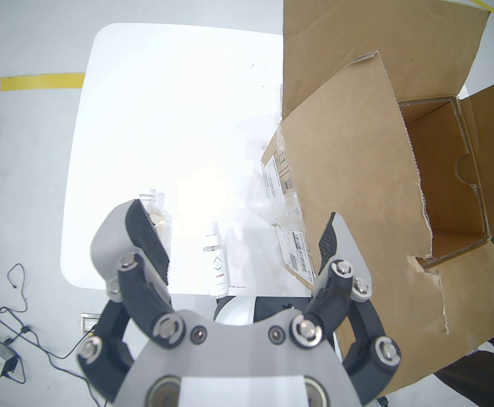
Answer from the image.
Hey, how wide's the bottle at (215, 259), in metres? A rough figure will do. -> 0.04 metres or so.
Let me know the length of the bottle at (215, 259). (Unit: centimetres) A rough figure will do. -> Maybe 14 centimetres.
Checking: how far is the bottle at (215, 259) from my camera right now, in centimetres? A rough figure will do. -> It's roughly 34 centimetres from the lens.
